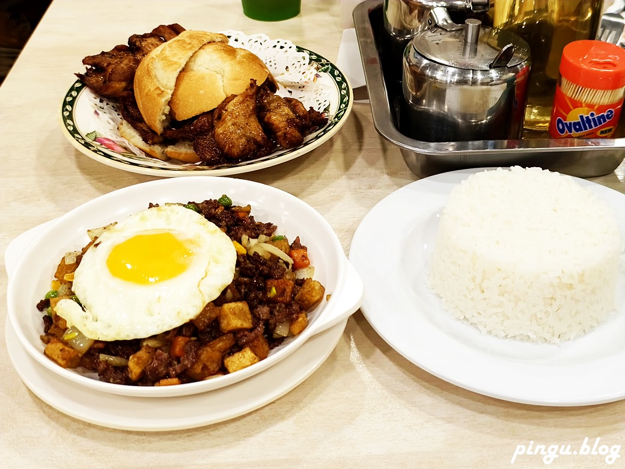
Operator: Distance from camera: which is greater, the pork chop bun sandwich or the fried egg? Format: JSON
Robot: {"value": "pork chop bun sandwich"}
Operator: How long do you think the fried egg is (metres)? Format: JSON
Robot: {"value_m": 0.105}
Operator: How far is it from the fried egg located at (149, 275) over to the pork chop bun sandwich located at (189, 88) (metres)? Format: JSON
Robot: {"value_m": 0.213}
